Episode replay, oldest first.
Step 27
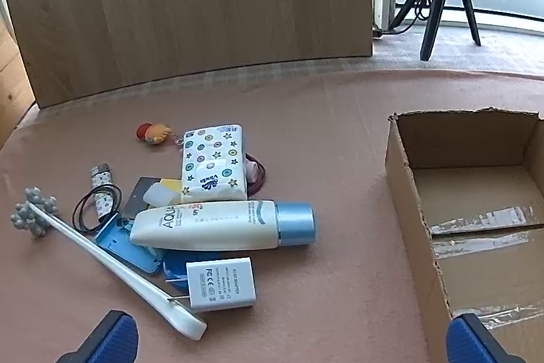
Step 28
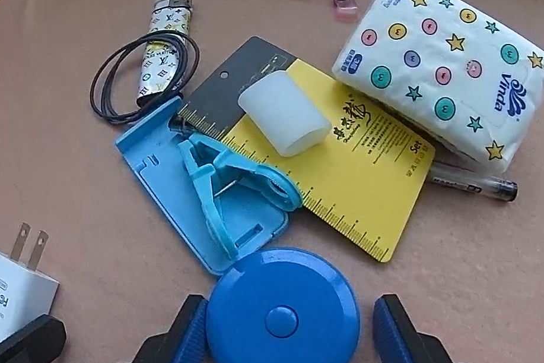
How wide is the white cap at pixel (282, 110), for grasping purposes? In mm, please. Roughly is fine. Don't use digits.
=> Twenty-one millimetres
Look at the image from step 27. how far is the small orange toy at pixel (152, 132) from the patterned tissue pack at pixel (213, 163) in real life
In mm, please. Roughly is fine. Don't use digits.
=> One hundred twenty-nine millimetres
